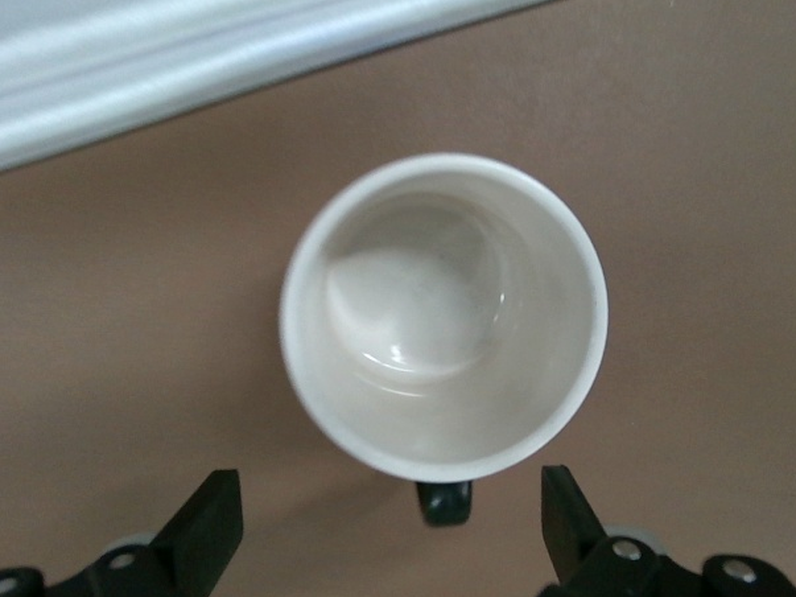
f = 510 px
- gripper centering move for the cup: 0.8 inches right and 1.7 inches up
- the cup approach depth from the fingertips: 2.2 inches
